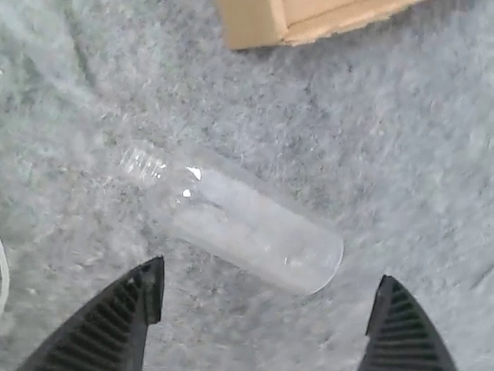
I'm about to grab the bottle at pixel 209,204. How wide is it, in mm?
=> Around 46 mm across.
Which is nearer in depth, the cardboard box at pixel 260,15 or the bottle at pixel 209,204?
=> Looks like the cardboard box.
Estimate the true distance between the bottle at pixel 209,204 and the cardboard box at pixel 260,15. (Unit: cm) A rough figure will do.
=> Around 9 cm, point to point.
